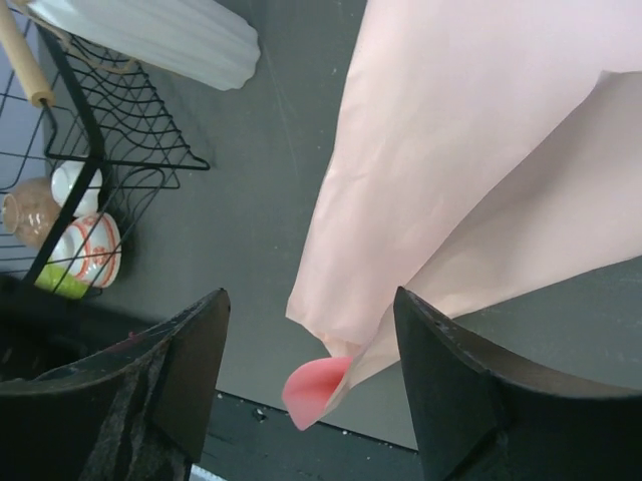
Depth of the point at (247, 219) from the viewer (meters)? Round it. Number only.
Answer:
0.47
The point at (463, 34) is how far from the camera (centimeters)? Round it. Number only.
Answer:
27
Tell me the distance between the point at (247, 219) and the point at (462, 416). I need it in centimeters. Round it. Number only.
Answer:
41
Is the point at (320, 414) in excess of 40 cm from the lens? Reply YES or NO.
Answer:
NO
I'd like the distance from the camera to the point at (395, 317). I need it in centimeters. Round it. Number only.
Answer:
15
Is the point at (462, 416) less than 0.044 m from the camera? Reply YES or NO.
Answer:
NO
